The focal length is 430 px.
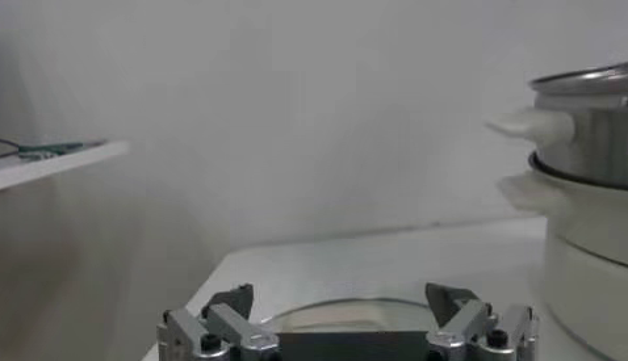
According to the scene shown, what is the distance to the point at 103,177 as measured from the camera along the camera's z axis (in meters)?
0.770

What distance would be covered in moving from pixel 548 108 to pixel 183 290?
26.70 inches

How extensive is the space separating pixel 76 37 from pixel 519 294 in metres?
0.758

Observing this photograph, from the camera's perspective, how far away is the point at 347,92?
68.0 centimetres

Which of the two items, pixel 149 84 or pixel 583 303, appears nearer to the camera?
pixel 583 303

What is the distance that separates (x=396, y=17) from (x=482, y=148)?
0.781 ft

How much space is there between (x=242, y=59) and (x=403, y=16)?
256 millimetres

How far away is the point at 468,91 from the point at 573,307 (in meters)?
0.387

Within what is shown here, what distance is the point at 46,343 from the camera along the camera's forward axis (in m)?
0.867

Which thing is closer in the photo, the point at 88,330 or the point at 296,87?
the point at 296,87

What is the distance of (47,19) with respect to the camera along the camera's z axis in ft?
2.371

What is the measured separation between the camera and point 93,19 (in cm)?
71.2

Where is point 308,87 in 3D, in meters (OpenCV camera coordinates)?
(-0.009, -0.146, 0.686)

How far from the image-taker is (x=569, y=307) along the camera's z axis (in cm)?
35.3

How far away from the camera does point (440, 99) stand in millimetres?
662

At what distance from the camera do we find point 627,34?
607 mm

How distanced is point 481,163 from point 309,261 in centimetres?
30.7

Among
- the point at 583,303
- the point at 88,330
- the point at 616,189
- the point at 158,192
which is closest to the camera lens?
the point at 616,189

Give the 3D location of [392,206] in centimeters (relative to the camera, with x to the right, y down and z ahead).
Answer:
(12.8, 4.3, 70.8)

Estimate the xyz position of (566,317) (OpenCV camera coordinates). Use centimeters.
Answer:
(21.4, 11.5, 36.0)

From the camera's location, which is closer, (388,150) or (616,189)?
(616,189)

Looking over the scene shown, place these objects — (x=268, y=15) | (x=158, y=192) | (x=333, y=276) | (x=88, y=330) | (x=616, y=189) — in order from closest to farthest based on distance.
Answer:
(x=616, y=189), (x=333, y=276), (x=268, y=15), (x=158, y=192), (x=88, y=330)

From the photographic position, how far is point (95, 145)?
0.593m
